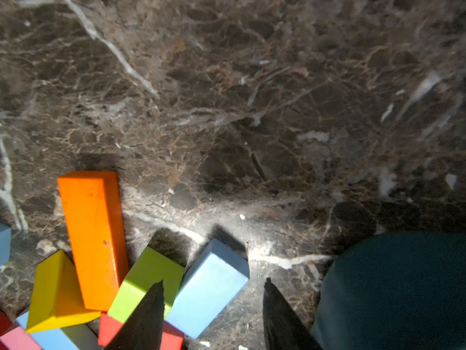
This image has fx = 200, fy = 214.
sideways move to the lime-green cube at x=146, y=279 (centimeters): left 4
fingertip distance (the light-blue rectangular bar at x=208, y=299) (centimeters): 3
